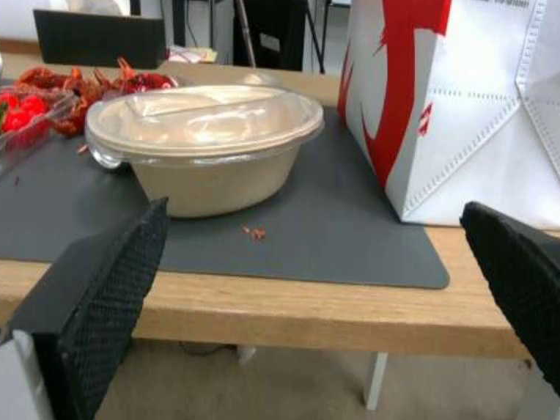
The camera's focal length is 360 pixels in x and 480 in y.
dist the point at (x=314, y=326) to the point at (x=284, y=160) (centimeters): 12.3
nearer to lens (the point at (x=284, y=160) / the point at (x=314, y=326)): point at (x=314, y=326)
deeper object, the point at (x=199, y=154) vs the point at (x=550, y=144): point at (x=550, y=144)
the point at (x=295, y=164) z-depth (centimeters): 42.2
the point at (x=454, y=402) camera distance (centimeters): 114.7
